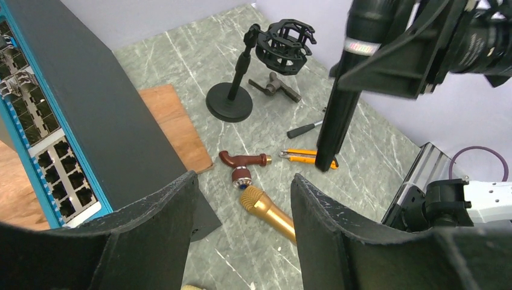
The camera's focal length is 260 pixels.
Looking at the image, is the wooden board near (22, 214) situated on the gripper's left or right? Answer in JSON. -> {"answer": "left"}
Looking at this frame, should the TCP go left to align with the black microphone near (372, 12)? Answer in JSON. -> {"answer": false}
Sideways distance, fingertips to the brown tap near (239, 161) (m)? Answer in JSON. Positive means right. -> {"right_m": -0.028}
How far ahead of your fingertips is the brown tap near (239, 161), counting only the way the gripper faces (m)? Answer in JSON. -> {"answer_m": 0.227}
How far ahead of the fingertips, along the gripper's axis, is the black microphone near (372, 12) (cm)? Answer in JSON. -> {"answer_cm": 17.1}
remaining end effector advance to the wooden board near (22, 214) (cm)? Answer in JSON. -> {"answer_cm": 8.1}
